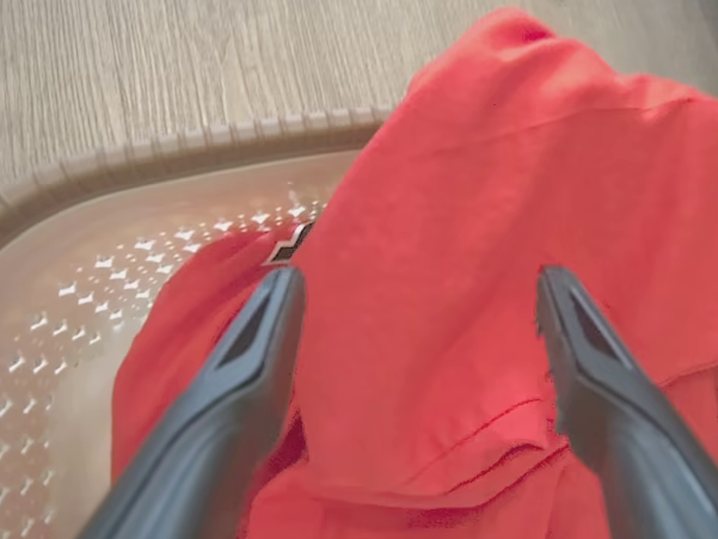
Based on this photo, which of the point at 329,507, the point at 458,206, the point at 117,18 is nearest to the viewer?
the point at 458,206

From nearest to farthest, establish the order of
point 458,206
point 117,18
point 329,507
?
1. point 458,206
2. point 329,507
3. point 117,18

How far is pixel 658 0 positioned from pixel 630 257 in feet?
0.93

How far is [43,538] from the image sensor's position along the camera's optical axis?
0.674 ft

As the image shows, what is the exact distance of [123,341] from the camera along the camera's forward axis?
0.22 metres

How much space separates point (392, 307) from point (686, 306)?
0.322ft

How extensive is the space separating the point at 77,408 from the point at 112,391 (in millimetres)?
14

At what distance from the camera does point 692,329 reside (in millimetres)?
182

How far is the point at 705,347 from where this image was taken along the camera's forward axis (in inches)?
7.12

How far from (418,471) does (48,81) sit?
268mm

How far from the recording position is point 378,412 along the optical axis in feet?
0.56

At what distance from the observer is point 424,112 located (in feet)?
0.51

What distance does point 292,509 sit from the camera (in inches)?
8.25

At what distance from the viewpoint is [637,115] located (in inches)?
6.50

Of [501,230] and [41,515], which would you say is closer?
[501,230]

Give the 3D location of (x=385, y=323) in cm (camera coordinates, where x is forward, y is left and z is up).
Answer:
(16.8, -0.7, -1.5)

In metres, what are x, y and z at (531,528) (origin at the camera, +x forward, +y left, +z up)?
(0.194, -0.056, -0.085)

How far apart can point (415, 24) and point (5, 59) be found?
0.22 m

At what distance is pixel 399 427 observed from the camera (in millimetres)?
173

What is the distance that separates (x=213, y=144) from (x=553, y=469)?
0.15 meters

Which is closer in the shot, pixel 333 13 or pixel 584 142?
pixel 584 142

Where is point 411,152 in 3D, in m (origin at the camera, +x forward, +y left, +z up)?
(0.158, -0.014, 0.032)
